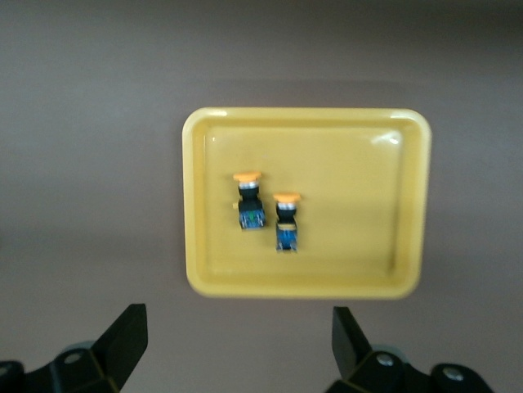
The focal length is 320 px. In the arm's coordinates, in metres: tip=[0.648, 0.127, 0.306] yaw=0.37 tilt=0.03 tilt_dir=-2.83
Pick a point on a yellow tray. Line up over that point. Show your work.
Yellow tray: pixel (356, 163)
Where the gripper would land: (260, 218)
Error right in the image ≈ 0.138 m
Error up in the image ≈ 0.073 m
Image right, in the arm's axes = (cos(yaw), sin(yaw)) = (cos(0.37), sin(0.37)) = (0.932, 0.362)
Image up, in the arm's axes = (-sin(yaw), cos(yaw)) = (-0.362, 0.932)
Move = error right × image right + error up × image up = 0.138 × (0.932, 0.362) + 0.073 × (-0.362, 0.932) = (0.102, 0.118) m
Target = tip + move = (0.648, 0.127) + (0.102, 0.118) = (0.750, 0.245) m
Distance to move = √(0.102² + 0.118²) = 0.156 m
Lined up before the move (within 0.02 m)? 0.156 ≥ 0.02, so no
